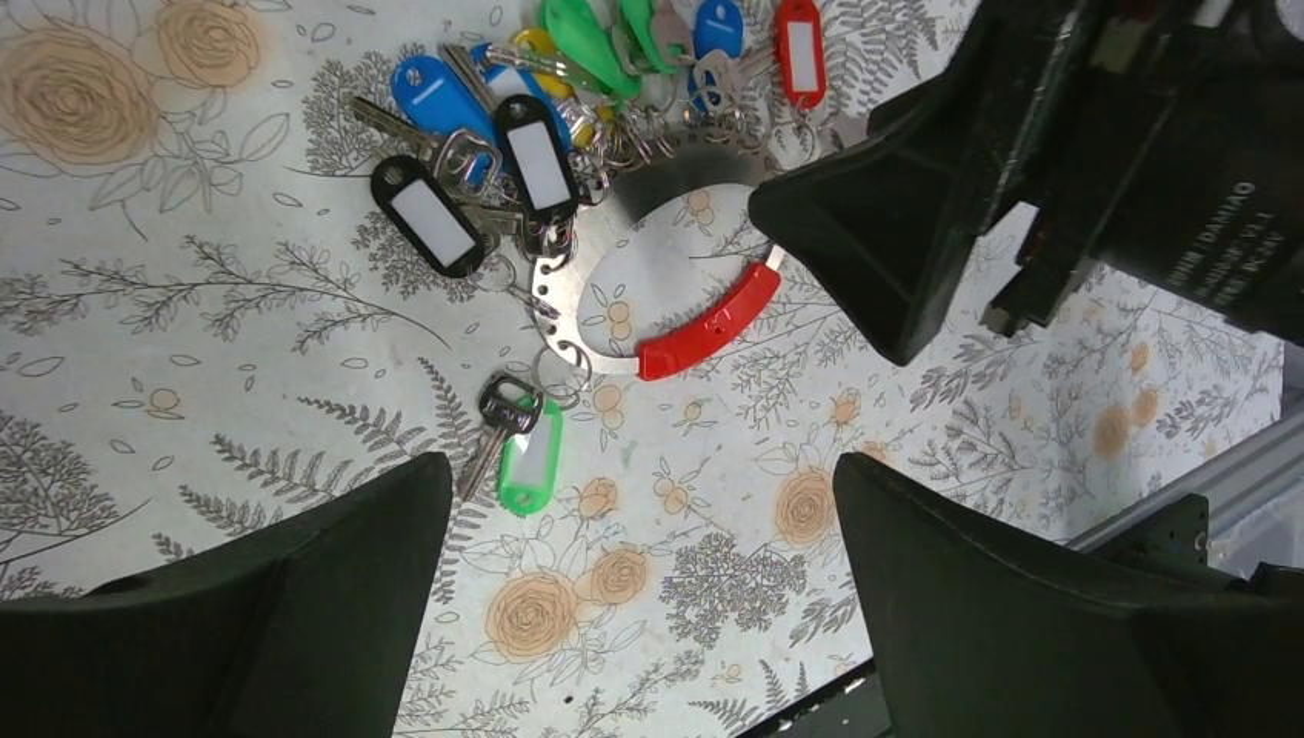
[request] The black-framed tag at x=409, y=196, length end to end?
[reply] 0.049 meters.
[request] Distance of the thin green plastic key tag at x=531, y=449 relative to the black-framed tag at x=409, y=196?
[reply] 0.107 meters.
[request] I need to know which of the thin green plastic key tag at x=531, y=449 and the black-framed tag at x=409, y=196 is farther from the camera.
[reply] The thin green plastic key tag.
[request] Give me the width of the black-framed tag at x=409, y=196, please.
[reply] 0.021 meters.
